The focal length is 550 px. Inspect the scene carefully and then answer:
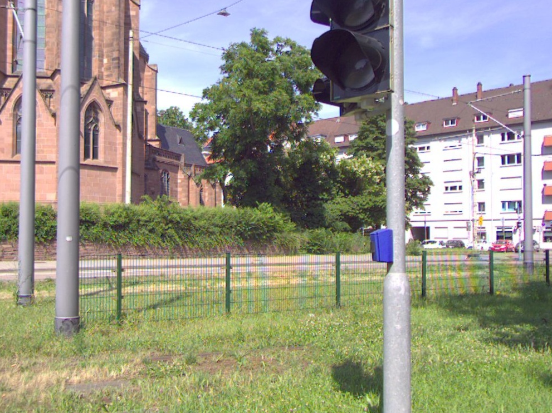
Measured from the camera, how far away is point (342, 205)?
163ft

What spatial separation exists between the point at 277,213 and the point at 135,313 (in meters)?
31.2

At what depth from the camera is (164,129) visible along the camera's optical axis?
225 feet

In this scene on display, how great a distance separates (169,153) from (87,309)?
48.6 m

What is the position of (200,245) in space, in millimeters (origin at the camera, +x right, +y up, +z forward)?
(-4810, -2380, 34413)

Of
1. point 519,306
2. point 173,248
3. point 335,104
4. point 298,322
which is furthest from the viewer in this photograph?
point 173,248

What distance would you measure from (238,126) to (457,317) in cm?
3335

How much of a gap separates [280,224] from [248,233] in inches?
166

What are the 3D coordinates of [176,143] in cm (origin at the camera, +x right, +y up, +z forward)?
(-1257, 772, 6873)

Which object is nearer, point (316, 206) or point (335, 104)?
point (335, 104)

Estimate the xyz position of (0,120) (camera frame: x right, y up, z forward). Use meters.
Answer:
(-17.61, 5.35, 32.89)

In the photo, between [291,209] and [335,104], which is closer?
[335,104]

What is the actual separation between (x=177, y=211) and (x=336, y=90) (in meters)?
30.3

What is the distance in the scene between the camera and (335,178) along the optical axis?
5078 centimetres

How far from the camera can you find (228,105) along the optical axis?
43492mm

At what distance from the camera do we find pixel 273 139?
46134mm

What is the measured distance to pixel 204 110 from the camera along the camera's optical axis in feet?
137

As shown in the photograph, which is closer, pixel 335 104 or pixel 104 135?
pixel 335 104

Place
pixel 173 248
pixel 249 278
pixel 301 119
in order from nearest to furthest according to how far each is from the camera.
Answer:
1. pixel 249 278
2. pixel 173 248
3. pixel 301 119

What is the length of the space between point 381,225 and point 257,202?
35.4 meters

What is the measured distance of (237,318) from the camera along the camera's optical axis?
9.17 meters

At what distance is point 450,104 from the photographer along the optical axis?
8448 cm

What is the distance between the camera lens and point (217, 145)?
45.1 metres
